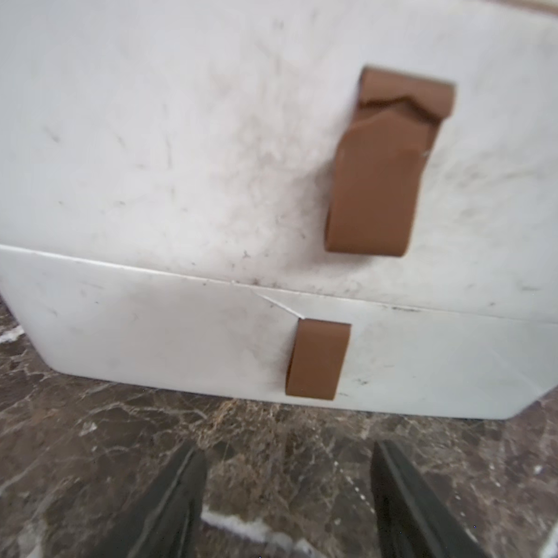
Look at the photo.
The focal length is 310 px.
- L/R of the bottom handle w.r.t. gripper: Right
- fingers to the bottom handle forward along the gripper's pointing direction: 0.033 m
